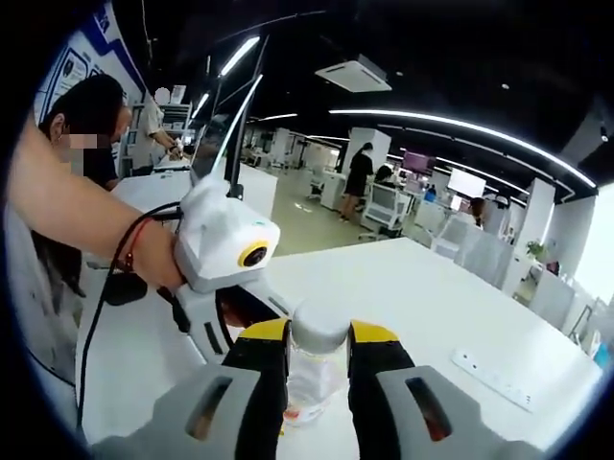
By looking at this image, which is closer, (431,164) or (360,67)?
(360,67)

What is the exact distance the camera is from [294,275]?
445 mm

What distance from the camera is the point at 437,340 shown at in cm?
31.2

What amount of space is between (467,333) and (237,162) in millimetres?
694

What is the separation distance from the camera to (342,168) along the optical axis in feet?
16.49

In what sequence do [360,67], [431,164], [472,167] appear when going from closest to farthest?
[360,67]
[431,164]
[472,167]

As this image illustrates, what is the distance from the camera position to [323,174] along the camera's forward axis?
14.334 ft

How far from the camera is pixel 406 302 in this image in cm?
42.8

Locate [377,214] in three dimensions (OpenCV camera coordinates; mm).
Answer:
(874, -282, 2812)

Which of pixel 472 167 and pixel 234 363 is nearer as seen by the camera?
pixel 234 363

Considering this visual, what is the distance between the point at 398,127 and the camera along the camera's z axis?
484.0 cm

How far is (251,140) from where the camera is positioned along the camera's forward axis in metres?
4.72

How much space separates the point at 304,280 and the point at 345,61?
2980 mm

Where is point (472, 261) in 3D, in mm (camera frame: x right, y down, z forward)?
(1094, 193, 1104)

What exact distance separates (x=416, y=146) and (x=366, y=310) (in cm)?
587.5

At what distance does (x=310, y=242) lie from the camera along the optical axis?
2495 mm

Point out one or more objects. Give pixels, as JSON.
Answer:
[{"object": "bottle", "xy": [312, 369]}]
